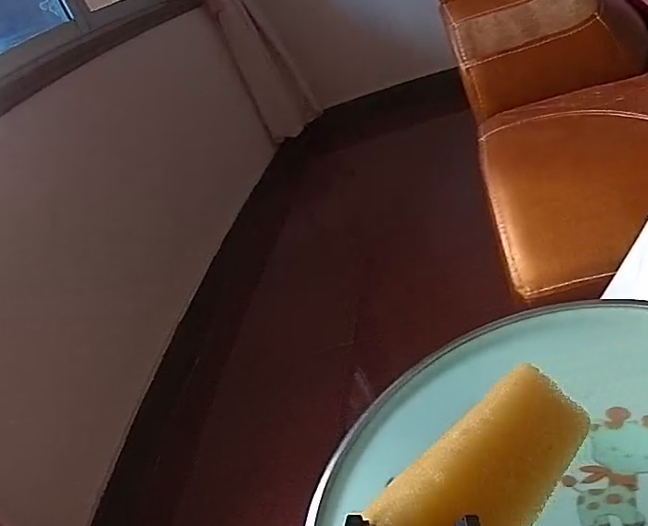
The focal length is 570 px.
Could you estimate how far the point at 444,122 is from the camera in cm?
235.1

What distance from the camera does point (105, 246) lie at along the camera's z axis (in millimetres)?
1388

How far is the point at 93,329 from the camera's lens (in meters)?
1.264

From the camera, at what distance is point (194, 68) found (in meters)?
2.041

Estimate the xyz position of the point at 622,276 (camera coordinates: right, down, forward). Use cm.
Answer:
(31.8, 0.3, 55.9)

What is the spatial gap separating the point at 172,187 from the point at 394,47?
1319 mm

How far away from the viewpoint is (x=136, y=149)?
63.53 inches

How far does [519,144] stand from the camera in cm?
91.2

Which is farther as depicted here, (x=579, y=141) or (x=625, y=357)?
(x=579, y=141)

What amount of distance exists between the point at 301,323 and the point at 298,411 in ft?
1.128

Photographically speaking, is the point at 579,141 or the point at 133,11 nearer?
the point at 579,141

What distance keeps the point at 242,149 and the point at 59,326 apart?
1.245m

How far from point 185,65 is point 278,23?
68.0cm

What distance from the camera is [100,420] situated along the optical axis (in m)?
1.189

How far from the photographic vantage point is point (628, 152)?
79.0 centimetres

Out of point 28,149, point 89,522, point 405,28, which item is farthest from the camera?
point 405,28

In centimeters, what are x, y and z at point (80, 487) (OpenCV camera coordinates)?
(-52.9, 43.7, 106.2)

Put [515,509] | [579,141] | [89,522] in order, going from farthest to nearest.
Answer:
[89,522]
[579,141]
[515,509]

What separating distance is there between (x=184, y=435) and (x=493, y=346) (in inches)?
48.74

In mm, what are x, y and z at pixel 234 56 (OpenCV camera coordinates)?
(-402, -903, 2346)

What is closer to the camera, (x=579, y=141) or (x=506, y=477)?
(x=506, y=477)

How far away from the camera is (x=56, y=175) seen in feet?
4.212

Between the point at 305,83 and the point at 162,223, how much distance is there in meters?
1.231
